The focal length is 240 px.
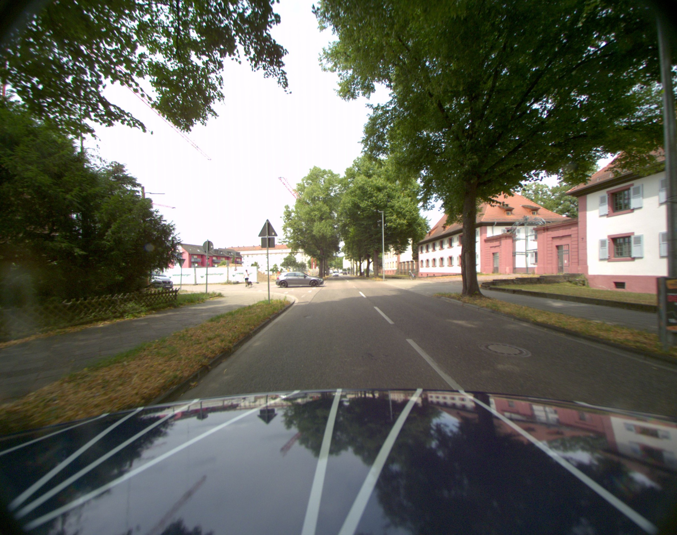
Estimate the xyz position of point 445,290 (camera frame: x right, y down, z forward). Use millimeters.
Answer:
(6282, 1239, 14180)

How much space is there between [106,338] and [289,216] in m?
32.5

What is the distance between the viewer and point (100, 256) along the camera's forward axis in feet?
23.6

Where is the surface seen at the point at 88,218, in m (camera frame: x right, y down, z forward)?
(-7.09, -1.46, 6.70)

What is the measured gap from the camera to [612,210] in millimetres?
15720

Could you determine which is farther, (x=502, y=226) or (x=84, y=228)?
(x=502, y=226)

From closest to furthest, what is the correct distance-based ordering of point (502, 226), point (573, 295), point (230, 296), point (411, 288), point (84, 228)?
point (84, 228)
point (573, 295)
point (230, 296)
point (411, 288)
point (502, 226)

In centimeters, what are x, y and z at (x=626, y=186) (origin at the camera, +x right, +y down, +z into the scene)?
(1791, -524, 1487)

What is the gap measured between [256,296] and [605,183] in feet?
78.9

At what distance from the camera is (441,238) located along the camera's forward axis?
135 feet

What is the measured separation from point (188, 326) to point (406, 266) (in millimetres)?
67494

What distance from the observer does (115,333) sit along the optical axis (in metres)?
6.02

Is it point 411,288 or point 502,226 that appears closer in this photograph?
point 411,288

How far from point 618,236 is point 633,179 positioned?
3480mm

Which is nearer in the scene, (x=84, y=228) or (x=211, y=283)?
(x=84, y=228)

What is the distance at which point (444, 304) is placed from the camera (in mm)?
9640

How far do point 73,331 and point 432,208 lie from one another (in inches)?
670

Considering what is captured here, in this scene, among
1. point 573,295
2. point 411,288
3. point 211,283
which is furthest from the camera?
point 211,283

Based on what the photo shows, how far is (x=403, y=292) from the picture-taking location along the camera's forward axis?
1422 centimetres

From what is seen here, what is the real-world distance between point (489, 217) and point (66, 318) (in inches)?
1382

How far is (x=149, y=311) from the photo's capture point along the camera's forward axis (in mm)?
8250

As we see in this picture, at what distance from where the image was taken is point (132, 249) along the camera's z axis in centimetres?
870

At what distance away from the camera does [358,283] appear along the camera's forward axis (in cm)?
2257
